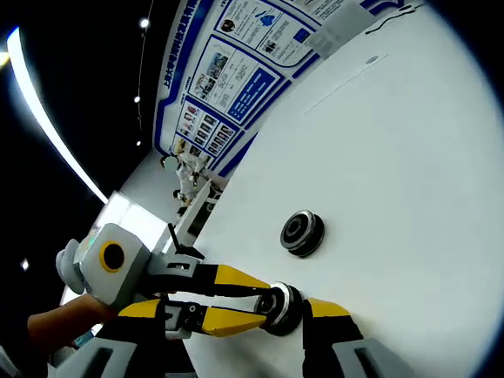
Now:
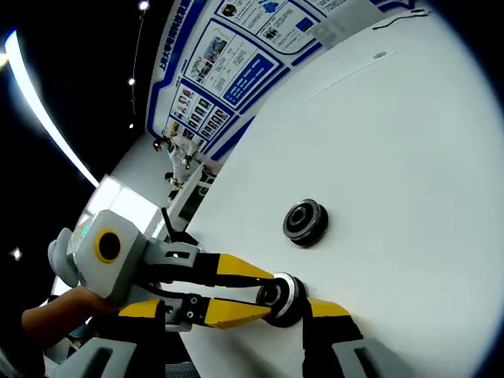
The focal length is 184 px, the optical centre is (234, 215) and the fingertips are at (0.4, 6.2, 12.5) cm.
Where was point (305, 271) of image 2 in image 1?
[301, 279]
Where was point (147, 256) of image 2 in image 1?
[150, 267]
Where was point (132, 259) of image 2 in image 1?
[136, 270]
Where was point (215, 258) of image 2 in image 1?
[213, 268]
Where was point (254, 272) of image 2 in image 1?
[251, 281]
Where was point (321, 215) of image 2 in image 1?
[316, 224]
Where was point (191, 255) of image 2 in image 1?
[192, 266]
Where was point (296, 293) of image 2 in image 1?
[291, 301]
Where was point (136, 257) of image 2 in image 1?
[139, 267]
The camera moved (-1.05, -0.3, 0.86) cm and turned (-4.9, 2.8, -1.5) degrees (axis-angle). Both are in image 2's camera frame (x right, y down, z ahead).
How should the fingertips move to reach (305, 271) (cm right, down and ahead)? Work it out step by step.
Match in image 1: (301, 279)
Lens distortion: small
Corrected for the turn = (301, 279) rotated by (4.9, -2.8, 1.5) degrees = (288, 262)
Shift in x = 288 − 305 = -17 px
Pixels from centre = 288 − 234 = 54 px
Depth = (focal length × move right − pixels from centre × move ahead) / shift = (184 × (-1.05) − 54 × 0.86) / (-17) = (-193.2 − 46.44) / (-17) = -239.64 / (-17) = 14.1 cm
Right of the camera ≈ 5.9 cm
Down from the camera ≈ 4.7 cm
From the fingertips = (right, down, depth) − fingertips = (5.9, 4.7, 14.1) − (0.4, 6.2, 12.5) = (5.5, -1.5, 1.6) cm
Between the fingers? no
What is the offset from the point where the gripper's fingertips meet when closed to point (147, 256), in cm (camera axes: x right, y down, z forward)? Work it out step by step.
Match in image 1: (150, 267)
Lens distortion: too large to triangulate
Estimated depth ≈ 15.9 cm
Right of the camera ≈ -8.3 cm
Down from the camera ≈ 3.9 cm
From the fingertips = (right, down, depth) − fingertips = (-8.3, 3.9, 15.9) − (0.4, 6.2, 12.5) = (-8.7, -2.3, 3.4) cm
Between the fingers? no
